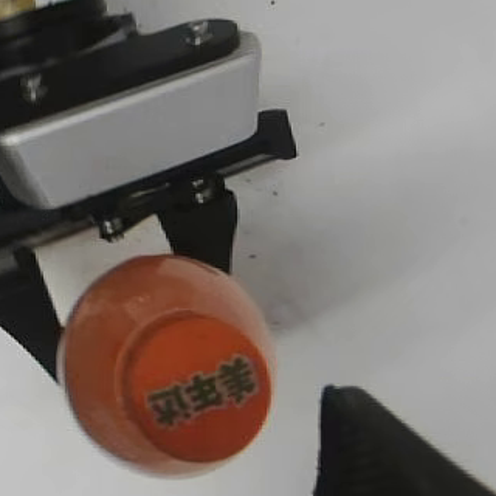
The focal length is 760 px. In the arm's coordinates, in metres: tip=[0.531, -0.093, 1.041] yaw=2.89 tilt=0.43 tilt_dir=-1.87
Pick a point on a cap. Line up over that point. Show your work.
Cap: at (196, 383)
Where the gripper would land: (131, 423)
Offset right in the image: about 0.012 m
Offset up in the image: about 0.008 m
Image right, in the arm's axes = (cos(yaw), sin(yaw)) = (cos(2.89), sin(2.89)) = (-0.969, 0.249)
Image up, in the arm's axes = (-sin(yaw), cos(yaw)) = (-0.249, -0.969)
Move = offset right * image right + offset up * image up = 0.012 * (-0.969, 0.249) + 0.008 * (-0.249, -0.969) = (-0.014, -0.005) m
Target = tip + move = (0.531, -0.093) + (-0.014, -0.005) = (0.517, -0.098) m
Length of the move = sqrt((-0.014)^2 + (-0.005)^2) = 0.015 m
Already lined up (within 0.02 m)? 0.015 < 0.02, so yes
